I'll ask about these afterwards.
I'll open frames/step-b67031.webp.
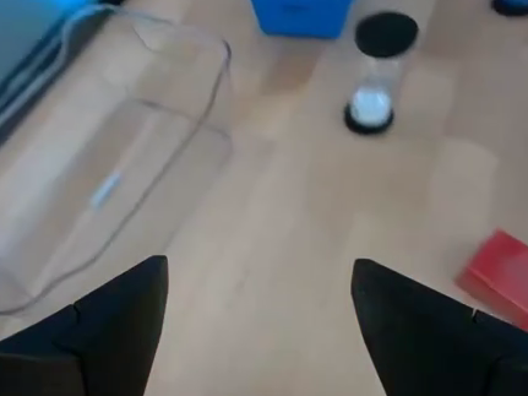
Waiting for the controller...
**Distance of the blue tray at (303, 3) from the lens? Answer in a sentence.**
From the look of it, the blue tray at (303, 3) is 41.3 cm from the camera.

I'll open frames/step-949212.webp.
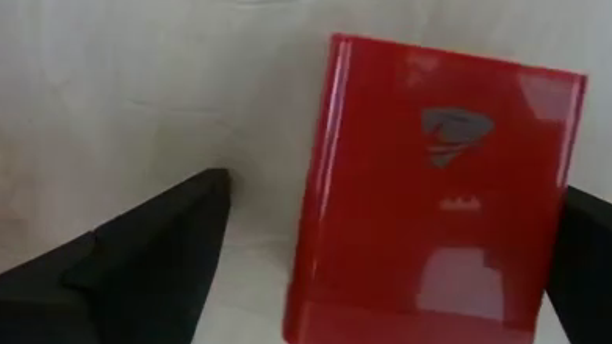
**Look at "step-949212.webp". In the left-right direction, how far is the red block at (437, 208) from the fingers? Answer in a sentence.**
Seen from the wrist camera, the red block at (437, 208) is offset from the fingertips by 0.9 cm to the right.

